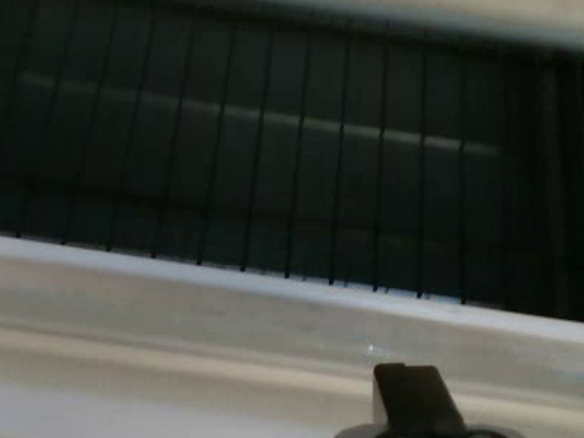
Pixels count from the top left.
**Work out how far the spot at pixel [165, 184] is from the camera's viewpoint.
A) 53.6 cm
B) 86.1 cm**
A

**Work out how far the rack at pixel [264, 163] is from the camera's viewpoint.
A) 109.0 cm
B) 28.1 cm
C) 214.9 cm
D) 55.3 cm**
D

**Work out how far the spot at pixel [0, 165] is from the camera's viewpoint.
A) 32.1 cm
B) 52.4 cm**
B

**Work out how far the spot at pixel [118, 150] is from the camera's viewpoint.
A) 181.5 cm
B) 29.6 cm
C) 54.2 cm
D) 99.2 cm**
C

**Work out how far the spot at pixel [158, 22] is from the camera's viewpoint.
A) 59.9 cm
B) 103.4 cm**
A

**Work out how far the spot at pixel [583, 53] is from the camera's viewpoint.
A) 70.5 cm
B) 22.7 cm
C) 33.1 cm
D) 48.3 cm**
B

